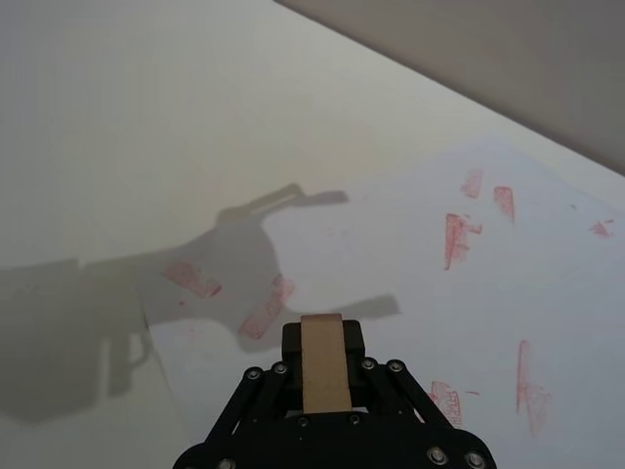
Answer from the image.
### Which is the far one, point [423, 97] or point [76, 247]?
It would be point [423, 97].

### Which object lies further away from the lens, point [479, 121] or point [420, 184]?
Point [479, 121] is farther.

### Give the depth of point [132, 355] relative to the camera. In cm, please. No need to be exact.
Roughly 19 cm from the viewpoint.

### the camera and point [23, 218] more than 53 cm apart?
No

